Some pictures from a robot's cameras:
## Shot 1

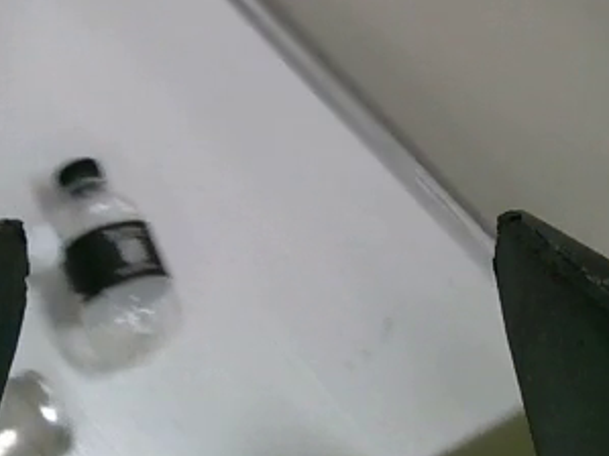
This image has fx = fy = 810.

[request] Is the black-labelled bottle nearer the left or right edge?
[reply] left
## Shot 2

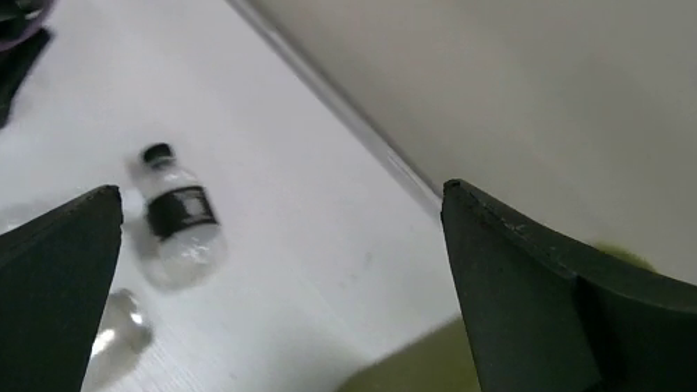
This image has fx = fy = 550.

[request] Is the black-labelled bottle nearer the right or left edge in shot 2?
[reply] left
